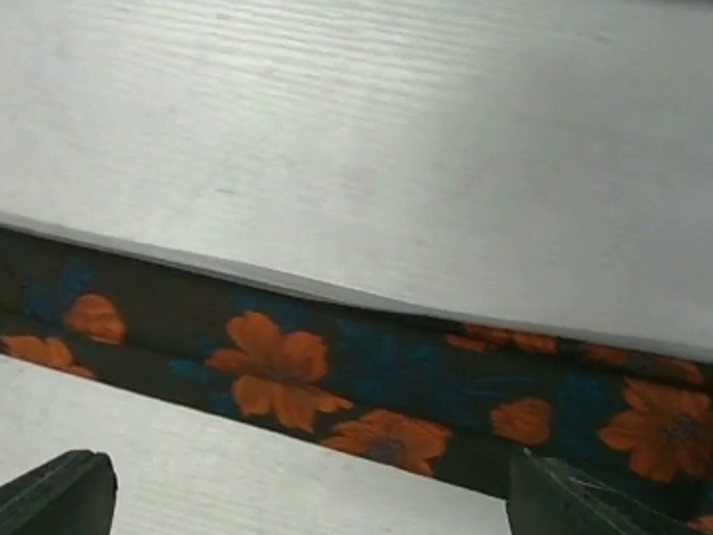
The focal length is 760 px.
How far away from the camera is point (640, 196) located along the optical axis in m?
0.246

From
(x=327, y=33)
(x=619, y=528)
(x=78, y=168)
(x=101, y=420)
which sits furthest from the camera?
(x=101, y=420)

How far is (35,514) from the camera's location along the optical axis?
0.311 feet

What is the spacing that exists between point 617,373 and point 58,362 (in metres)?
0.201

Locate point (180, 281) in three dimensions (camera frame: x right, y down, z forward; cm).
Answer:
(-6.1, 0.5, 26.0)

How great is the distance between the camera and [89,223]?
274mm

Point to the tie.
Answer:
(277, 358)

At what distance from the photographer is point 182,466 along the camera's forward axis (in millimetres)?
291

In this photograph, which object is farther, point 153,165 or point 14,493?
point 153,165

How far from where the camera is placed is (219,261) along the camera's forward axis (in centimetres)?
27.0

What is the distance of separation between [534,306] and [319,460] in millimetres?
97

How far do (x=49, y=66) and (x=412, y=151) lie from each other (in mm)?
130

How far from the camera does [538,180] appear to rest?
24.9cm

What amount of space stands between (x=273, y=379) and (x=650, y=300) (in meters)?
0.128

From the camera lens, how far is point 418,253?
260 mm

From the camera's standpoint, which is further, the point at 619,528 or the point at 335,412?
the point at 335,412

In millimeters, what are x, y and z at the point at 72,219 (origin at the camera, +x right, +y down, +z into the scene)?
(-104, -18, 275)

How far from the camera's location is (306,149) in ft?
0.845
